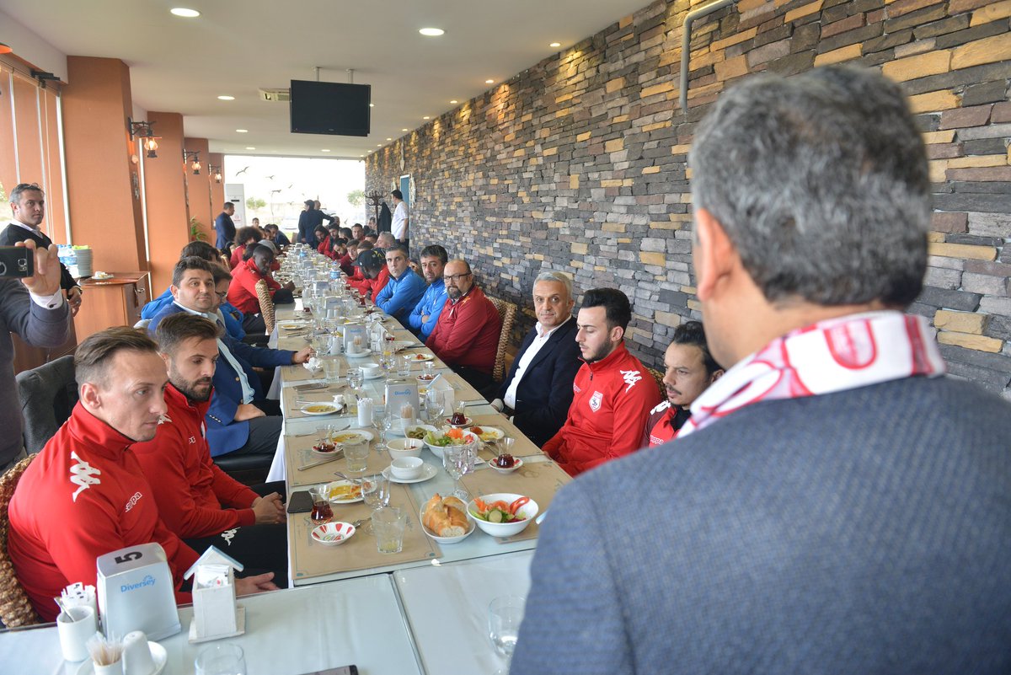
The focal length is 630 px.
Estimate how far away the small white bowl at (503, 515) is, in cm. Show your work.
Edges: (467, 510), (539, 510)
Actual size ≈ 20.9 cm
Size in the image = 539 - 467 = 72 px
Distance = focal length × actual size / size in the image = 630 × 20.9 / 72 = 182.9 cm
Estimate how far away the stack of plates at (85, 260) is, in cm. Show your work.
Edges: (82, 245), (86, 278)
Actual size ≈ 34.1 cm
Size in the image = √((86 - 82)² + (278 - 245)²) = 33 px
Distance = focal length × actual size / size in the image = 630 × 34.1 / 33 = 651.0 cm
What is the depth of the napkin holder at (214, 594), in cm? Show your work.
Edges: (211, 545), (218, 639)
Actual size ≈ 20.2 cm
Size in the image = √((218 - 211)² + (639 - 545)²) = 94 px
Distance = focal length × actual size / size in the image = 630 × 20.2 / 94 = 135.4 cm
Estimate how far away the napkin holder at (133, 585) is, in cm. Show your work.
Edges: (153, 542), (153, 641)
Actual size ≈ 20.5 cm
Size in the image = 641 - 542 = 99 px
Distance = focal length × actual size / size in the image = 630 × 20.5 / 99 = 130.5 cm
